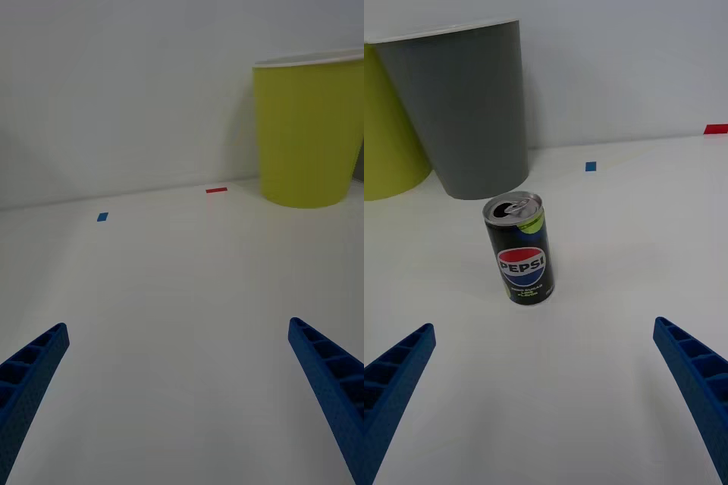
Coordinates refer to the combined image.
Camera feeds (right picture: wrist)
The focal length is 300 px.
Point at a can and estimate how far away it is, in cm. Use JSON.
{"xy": [519, 248], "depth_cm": 25.1}
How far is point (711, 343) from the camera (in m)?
0.242
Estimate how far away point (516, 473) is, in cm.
19.0
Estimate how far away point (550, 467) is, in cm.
19.1
